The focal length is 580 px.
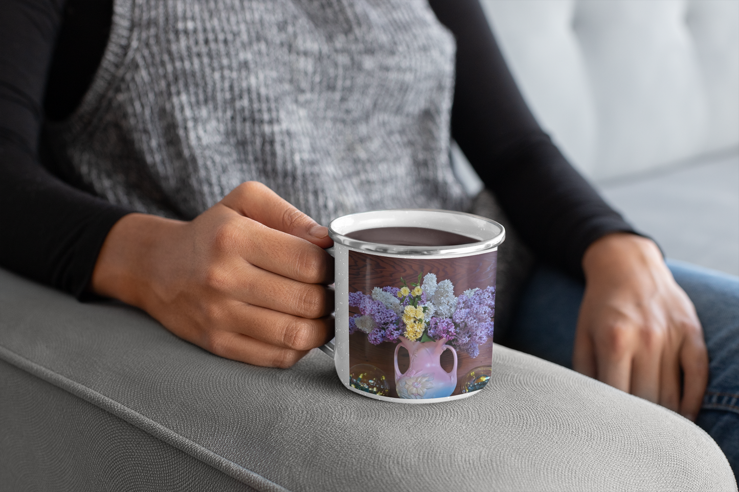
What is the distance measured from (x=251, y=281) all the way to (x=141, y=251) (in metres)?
0.14

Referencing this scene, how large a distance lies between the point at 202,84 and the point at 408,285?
41 cm

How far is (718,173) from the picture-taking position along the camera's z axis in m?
1.31

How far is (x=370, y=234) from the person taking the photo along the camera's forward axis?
454 millimetres

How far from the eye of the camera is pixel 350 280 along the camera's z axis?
401 millimetres

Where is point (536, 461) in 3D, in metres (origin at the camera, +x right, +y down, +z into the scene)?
(0.10, 0.13, 0.36)

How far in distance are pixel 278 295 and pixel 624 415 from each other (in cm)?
27

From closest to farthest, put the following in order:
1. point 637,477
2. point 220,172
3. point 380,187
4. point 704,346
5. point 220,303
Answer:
1. point 637,477
2. point 220,303
3. point 704,346
4. point 220,172
5. point 380,187

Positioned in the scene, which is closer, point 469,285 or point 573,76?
point 469,285

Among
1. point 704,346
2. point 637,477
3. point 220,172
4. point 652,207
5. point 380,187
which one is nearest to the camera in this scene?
point 637,477

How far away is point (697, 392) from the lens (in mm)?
564

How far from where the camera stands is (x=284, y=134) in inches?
27.8

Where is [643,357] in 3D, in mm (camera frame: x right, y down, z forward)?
(283, 116, 594)

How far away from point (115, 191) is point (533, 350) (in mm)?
573

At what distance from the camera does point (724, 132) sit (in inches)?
60.0

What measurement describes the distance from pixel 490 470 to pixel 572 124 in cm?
110

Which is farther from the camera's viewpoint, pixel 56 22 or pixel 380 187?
pixel 380 187

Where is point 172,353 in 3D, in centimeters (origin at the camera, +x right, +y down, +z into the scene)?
(-16, 9, 47)

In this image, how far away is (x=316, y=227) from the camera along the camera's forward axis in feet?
1.48

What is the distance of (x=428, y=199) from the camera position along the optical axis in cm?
91

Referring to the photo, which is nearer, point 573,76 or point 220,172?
point 220,172

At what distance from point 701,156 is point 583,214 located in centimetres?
101

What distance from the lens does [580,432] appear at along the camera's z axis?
1.28 feet
